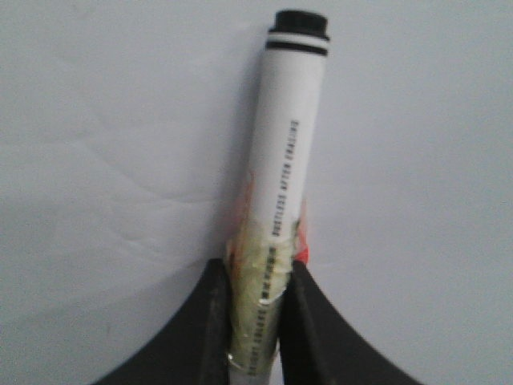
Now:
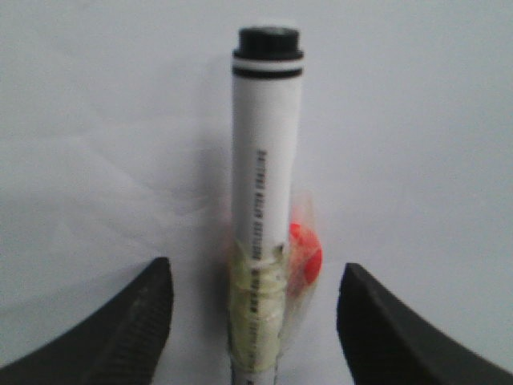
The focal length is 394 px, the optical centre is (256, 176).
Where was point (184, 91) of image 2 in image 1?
[189, 94]
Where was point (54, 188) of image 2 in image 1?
[54, 193]
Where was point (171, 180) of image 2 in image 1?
[174, 184]
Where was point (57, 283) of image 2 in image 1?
[56, 289]
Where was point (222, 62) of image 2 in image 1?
[227, 65]
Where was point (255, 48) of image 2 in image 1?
moved
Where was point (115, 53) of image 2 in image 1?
[118, 55]
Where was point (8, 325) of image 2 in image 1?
[6, 332]
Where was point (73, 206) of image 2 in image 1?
[73, 211]
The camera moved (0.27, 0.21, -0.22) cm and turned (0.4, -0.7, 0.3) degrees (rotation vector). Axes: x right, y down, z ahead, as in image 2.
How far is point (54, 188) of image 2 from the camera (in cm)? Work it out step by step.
Same point in image 1: (54, 193)
Lens distortion: small
With the camera's turn undone = (54, 193) rotated by (-0.4, 0.7, -0.3) degrees = (60, 197)
Parallax in y = 197 - 188 = 9 px, too small to triangulate
Depth: about 10.4 cm
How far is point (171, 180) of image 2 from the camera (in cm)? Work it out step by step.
Same point in image 1: (174, 184)
Lens distortion: small
With the camera's turn undone = (174, 184) rotated by (-0.4, 0.7, -0.3) degrees = (179, 187)
Parallax in x = 179 - 171 = 8 px, too small to triangulate
Depth: about 11.2 cm
